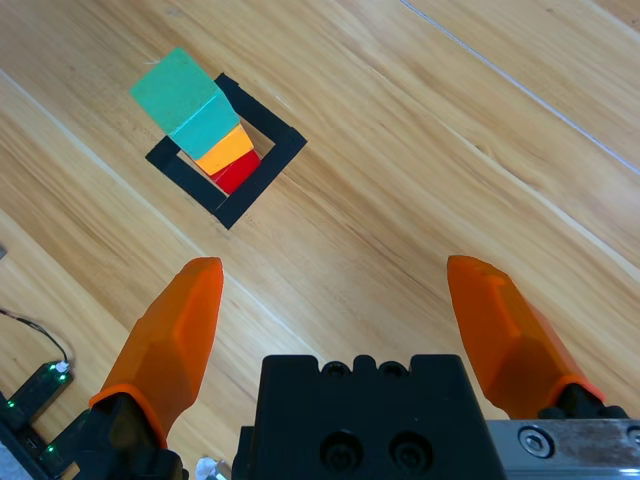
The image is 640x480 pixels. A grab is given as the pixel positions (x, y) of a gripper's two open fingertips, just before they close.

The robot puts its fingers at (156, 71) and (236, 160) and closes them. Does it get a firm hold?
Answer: Yes

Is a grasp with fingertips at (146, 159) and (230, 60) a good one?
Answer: Yes

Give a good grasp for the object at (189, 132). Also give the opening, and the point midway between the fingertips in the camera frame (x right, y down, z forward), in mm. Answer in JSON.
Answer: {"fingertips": [[159, 148], [232, 85]], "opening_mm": 62, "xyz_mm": [-79, -84, 250]}

